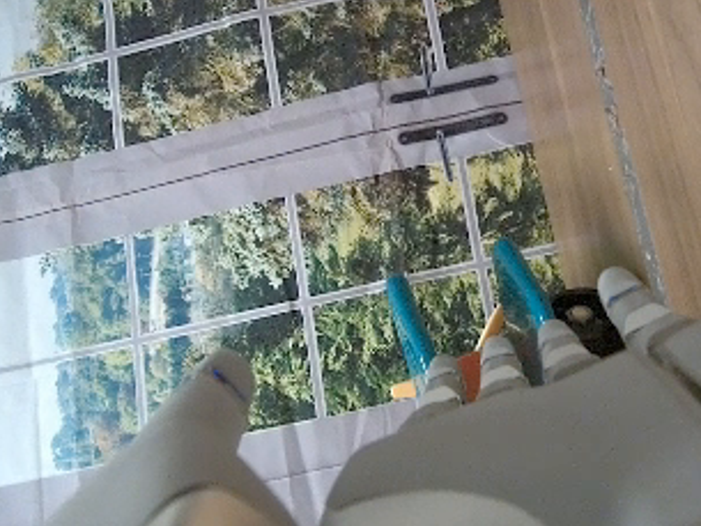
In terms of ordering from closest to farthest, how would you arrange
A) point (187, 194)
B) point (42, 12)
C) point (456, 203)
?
point (456, 203), point (187, 194), point (42, 12)

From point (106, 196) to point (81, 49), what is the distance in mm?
185

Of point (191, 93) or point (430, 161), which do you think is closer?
point (430, 161)

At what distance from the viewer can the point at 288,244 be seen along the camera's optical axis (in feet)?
1.949

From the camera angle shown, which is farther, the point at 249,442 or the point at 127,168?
the point at 127,168

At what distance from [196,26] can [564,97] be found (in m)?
0.476

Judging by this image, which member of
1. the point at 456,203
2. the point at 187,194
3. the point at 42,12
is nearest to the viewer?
the point at 456,203

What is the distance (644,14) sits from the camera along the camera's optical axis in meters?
0.219

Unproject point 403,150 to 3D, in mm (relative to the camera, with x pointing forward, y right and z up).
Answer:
(579, 63, 118)

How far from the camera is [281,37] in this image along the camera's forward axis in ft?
2.085

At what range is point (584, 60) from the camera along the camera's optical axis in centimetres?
31.5

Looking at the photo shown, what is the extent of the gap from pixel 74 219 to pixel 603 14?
0.610m

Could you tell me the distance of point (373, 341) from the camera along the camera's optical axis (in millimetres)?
559

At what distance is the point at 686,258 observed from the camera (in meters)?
0.224

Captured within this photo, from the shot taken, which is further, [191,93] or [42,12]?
[42,12]

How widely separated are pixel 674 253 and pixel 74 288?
0.628m

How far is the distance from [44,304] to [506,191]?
1.782 feet

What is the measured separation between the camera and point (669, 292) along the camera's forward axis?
9.84 inches

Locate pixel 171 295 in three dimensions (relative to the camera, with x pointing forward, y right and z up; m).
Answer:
(0.618, -0.198, -0.034)

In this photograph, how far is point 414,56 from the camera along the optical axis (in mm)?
594

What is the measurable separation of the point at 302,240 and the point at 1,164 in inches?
15.41

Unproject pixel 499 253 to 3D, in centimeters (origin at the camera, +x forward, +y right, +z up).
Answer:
(31.8, 9.7, 0.5)

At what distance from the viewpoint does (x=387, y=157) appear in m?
0.582
